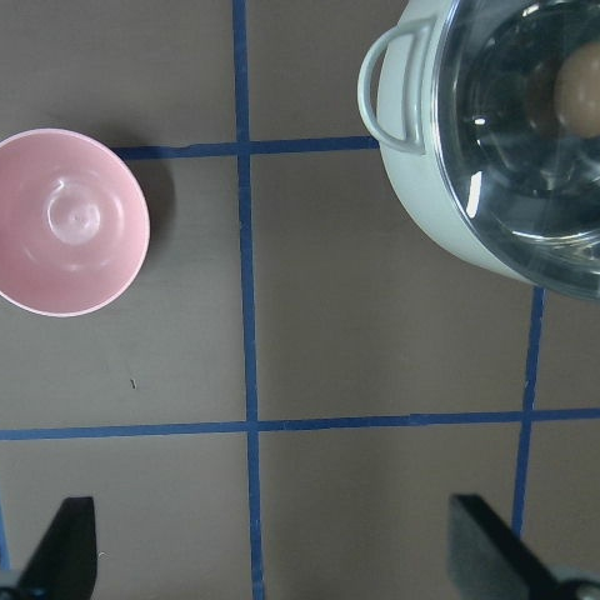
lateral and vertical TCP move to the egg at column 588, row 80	right: 218 mm, up: 175 mm
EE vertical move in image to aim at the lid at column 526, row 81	up
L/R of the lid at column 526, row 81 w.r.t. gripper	right
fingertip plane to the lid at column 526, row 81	242 mm
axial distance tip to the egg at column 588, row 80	221 mm
